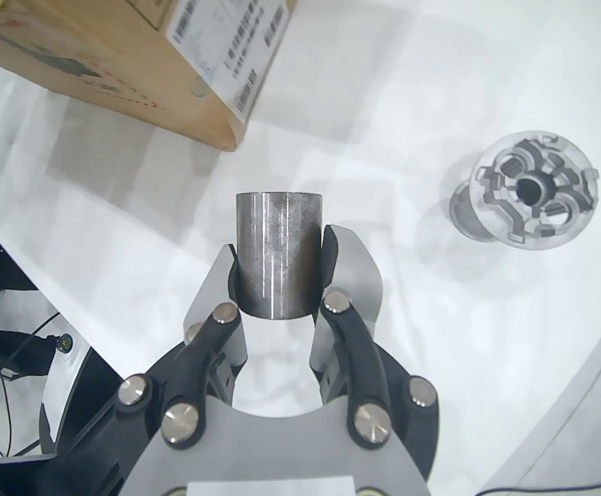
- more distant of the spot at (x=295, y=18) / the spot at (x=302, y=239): the spot at (x=295, y=18)
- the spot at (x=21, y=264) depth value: 30 cm
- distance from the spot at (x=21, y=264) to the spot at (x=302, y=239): 42 cm
